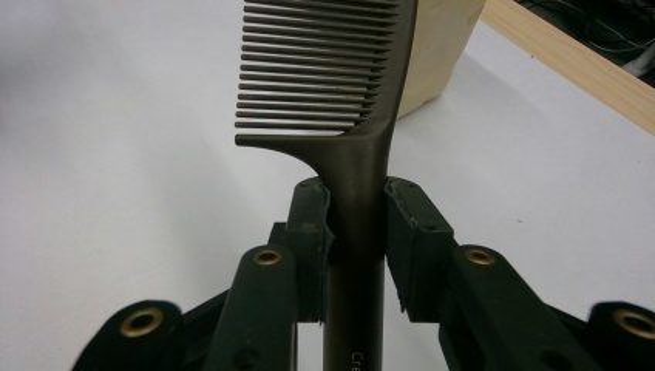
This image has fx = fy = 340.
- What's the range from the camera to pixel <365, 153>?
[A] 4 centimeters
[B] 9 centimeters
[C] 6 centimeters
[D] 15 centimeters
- B
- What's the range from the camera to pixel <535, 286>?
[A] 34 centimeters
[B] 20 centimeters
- B
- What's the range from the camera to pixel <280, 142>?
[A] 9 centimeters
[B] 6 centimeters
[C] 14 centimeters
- A
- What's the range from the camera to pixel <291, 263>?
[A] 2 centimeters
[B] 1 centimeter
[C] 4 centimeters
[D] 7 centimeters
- D
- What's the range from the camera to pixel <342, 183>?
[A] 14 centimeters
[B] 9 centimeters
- B
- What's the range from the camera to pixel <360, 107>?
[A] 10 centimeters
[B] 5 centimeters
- A
